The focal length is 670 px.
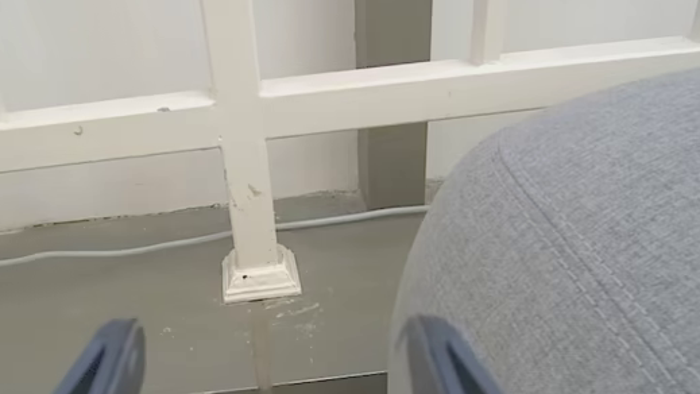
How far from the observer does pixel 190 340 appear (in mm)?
546

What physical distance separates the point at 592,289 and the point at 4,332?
53.8cm

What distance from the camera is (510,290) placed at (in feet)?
0.73

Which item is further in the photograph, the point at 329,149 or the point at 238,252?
the point at 329,149

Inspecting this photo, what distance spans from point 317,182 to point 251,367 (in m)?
0.37

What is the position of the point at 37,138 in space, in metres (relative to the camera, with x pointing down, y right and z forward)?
(-0.049, -0.252, 0.512)

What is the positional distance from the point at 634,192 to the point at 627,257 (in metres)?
0.03

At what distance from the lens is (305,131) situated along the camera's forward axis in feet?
1.83

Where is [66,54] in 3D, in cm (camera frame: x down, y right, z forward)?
(-16.3, -32.1, 73.4)

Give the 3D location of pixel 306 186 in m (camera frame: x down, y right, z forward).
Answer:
(-0.012, -0.056, 0.855)

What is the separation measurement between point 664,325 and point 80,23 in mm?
706

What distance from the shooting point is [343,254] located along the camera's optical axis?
2.187 ft

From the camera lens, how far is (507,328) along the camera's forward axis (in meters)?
0.21

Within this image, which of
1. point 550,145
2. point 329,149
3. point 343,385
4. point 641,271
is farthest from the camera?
point 329,149

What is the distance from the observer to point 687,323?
0.553ft

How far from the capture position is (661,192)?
0.21m

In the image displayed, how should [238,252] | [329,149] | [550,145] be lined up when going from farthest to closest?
[329,149] → [238,252] → [550,145]

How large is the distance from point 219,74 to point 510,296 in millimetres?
362

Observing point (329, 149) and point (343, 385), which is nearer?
point (343, 385)

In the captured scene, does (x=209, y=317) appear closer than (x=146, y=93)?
Yes

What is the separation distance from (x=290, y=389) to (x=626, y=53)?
0.39m

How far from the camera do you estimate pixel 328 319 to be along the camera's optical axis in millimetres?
571

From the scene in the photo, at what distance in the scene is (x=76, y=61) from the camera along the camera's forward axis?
74.1 cm
